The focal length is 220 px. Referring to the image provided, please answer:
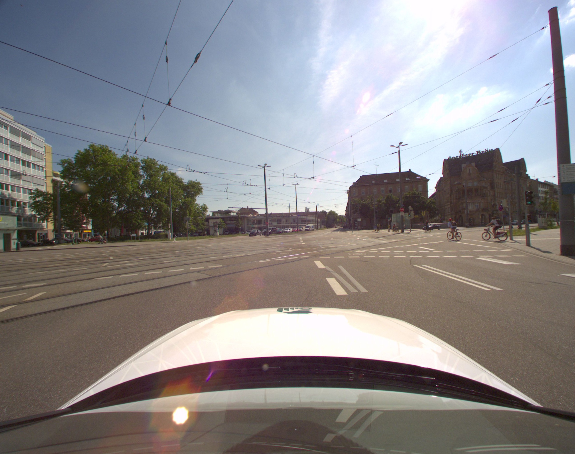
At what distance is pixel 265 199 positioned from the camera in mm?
41908

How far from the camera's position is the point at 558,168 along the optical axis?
29.5ft

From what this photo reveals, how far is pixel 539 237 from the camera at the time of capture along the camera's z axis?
16.0m

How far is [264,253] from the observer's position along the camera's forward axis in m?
12.9

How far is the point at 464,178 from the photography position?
72.8 meters

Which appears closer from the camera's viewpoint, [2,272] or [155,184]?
[2,272]

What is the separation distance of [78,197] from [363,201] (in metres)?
68.2

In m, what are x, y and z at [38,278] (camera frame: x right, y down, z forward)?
(-8.77, 1.83, 7.46)

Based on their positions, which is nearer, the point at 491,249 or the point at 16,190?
the point at 491,249

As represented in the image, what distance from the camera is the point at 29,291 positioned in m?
5.70

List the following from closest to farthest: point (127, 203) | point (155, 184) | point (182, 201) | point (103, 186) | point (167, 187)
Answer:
point (103, 186), point (127, 203), point (155, 184), point (167, 187), point (182, 201)

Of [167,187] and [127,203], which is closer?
[127,203]

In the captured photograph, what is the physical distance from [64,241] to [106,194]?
1514 cm

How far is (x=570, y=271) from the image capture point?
21.1ft

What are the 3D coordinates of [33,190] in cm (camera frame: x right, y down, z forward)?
(-5229, -713, 4363)

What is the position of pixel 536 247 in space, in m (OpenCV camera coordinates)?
(13.17, 1.15, 11.56)

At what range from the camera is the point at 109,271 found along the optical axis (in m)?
8.74

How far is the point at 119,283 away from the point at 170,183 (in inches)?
2232

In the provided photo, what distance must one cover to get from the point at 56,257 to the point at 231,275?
737 inches

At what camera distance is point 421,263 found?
8.20 m

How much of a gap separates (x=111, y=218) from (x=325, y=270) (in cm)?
6062

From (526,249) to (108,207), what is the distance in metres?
58.2

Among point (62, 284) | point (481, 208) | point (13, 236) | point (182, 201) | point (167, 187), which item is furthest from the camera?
point (481, 208)
